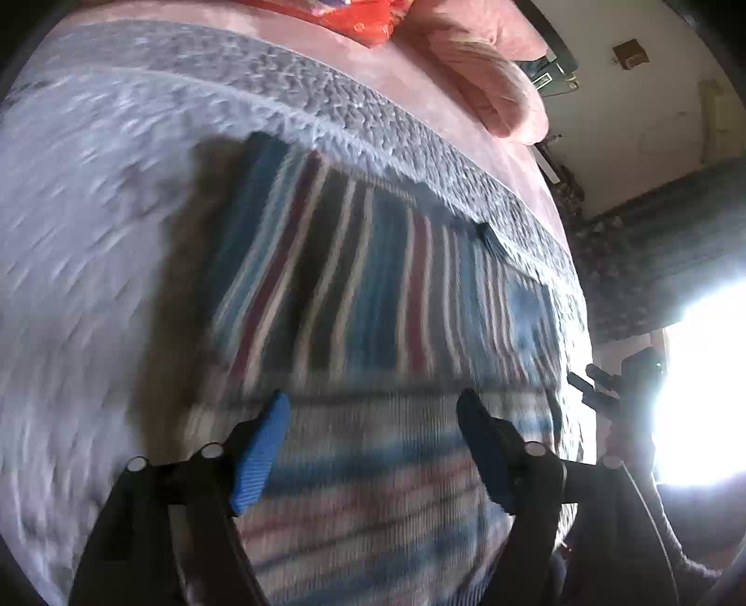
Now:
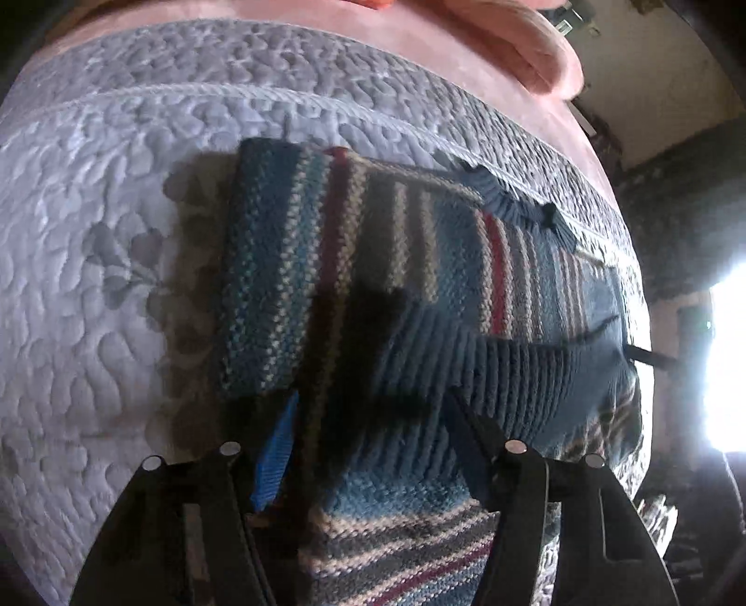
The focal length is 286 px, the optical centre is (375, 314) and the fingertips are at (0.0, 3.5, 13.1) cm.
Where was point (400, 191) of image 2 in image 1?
[350, 186]
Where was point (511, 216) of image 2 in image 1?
[442, 218]
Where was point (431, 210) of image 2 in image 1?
[371, 202]
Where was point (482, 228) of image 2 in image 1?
[411, 223]
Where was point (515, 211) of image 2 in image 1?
[447, 219]
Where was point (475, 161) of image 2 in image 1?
[419, 179]
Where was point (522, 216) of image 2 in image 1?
[453, 224]
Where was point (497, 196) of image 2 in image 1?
[432, 202]
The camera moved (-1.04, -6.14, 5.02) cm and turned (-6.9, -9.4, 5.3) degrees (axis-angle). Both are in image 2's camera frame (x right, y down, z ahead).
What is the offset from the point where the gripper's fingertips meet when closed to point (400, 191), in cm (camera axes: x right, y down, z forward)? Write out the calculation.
Match in image 1: (350, 186)
Lens distortion: too large to triangulate
Depth by eye ≈ 15.6 cm
Right of the camera ≈ 1.5 cm
Down from the camera ≈ -7.3 cm
From the fingertips = (right, down, depth) − fingertips = (1.5, -7.3, 15.6) − (0.0, 3.5, 13.1) = (1.5, -10.8, 2.5) cm
Between the fingers? no
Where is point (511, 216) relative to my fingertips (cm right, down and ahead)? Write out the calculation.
Match in image 1: (442, 218)
Lens distortion: too large to triangulate
Depth by eye ≈ 21.9 cm
Right of the camera ≈ 11.9 cm
Down from the camera ≈ -8.6 cm
From the fingertips = (right, down, depth) − fingertips = (11.9, -8.6, 21.9) − (0.0, 3.5, 13.1) = (11.9, -12.1, 8.8) cm
Between the fingers? no
